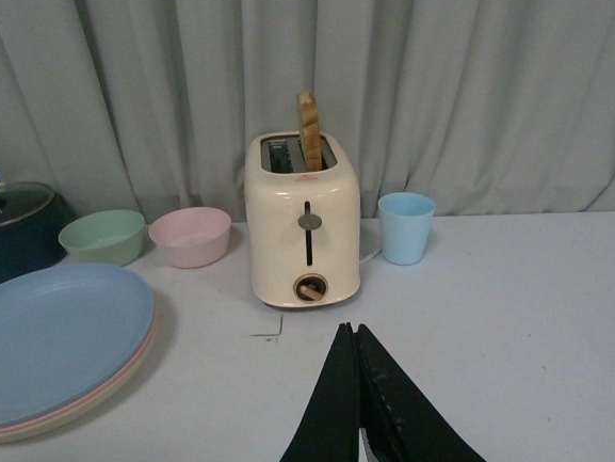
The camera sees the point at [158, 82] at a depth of 57.0 centimetres.
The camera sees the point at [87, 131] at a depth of 61.2 centimetres.
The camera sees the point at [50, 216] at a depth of 60.4 centimetres.
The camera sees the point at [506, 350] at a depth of 45.8 centimetres.
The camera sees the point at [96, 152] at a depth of 63.0 centimetres.
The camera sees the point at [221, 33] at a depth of 53.9 centimetres.
